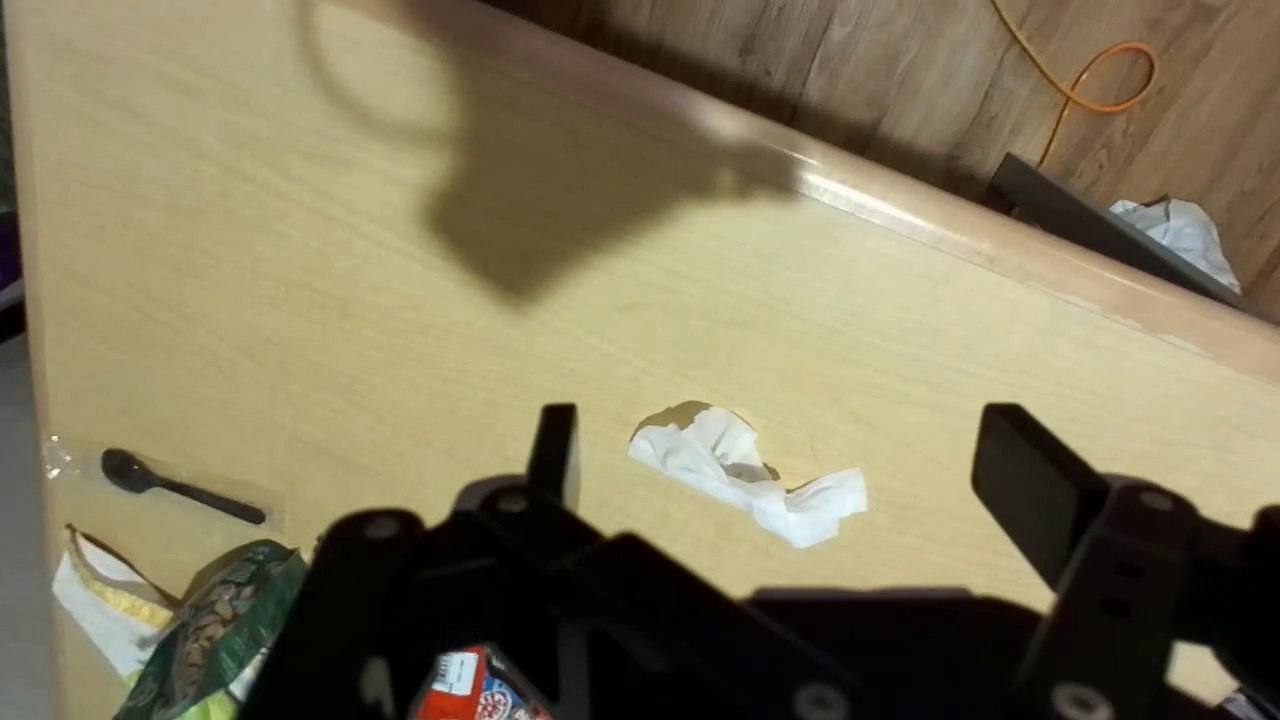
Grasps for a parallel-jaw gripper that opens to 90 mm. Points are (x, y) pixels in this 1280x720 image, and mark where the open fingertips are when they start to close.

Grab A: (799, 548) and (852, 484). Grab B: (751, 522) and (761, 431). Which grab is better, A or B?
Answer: B

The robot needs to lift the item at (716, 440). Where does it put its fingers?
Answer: [[724, 505], [766, 442]]

